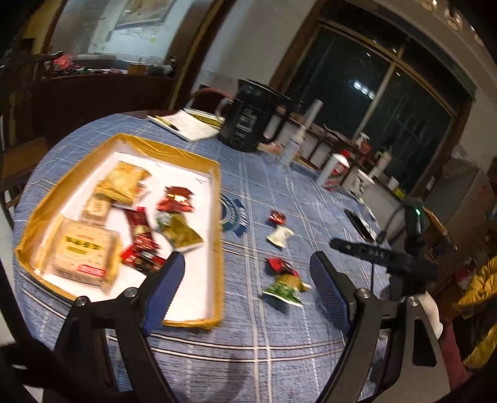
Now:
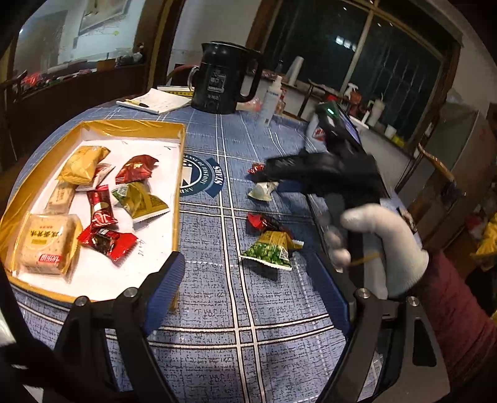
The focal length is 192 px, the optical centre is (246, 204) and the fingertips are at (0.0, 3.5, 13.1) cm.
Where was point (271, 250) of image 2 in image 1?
[288, 290]
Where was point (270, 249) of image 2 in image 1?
[287, 289]
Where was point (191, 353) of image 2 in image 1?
[219, 364]
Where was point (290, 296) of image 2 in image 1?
[295, 326]
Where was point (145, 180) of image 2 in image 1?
[182, 211]
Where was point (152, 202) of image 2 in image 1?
[193, 236]
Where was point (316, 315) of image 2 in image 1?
[313, 343]
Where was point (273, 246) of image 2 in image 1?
[290, 287]
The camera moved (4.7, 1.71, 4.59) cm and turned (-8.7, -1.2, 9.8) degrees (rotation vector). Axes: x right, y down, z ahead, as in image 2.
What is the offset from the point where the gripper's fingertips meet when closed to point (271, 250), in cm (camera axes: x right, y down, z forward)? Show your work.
Match in image 1: (288, 290)
Lens distortion: too large to triangulate
Depth by eye ≈ 18.1 cm
Right of the camera ≈ 2.5 cm
Down from the camera ≈ 4.5 cm
From the fingertips = (right, down, depth) − fingertips = (2.5, 4.5, 18.1) − (0.0, 3.5, 13.1) = (2.5, 1.0, 5.0) cm
Between the fingers? no
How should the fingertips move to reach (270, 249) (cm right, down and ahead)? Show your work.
Match in image 1: (287, 289)
Lens distortion: too large to triangulate
Depth by eye ≈ 18.2 cm
Right of the camera = (x − centre x) × depth / focal length = (270 − 246) × 18.2 / 192 = 2.3 cm
Down from the camera = (y − centre y) × depth / focal length = (249 − 204) × 18.2 / 192 = 4.3 cm
From the fingertips = (right, down, depth) − fingertips = (2.3, 4.3, 18.2) − (0.0, 3.5, 13.1) = (2.3, 0.8, 5.1) cm
Between the fingers? no
